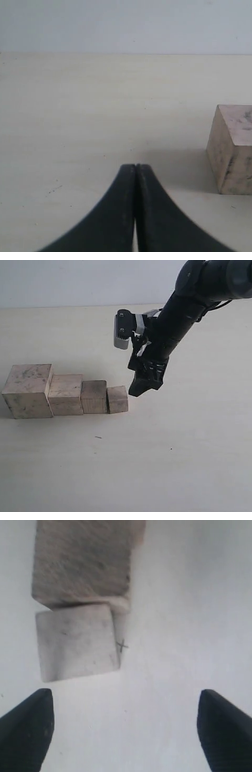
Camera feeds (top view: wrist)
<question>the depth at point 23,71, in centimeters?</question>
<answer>Around 59.4 centimeters.</answer>
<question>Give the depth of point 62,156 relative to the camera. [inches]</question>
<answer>Around 14.8 inches.</answer>
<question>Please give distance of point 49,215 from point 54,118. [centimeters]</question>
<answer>Around 19.0 centimeters.</answer>
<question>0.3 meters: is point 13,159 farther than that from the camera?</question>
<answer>Yes.</answer>
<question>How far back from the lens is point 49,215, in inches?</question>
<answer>Around 11.8 inches.</answer>
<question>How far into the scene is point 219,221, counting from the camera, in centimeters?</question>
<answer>Around 28.1 centimeters.</answer>
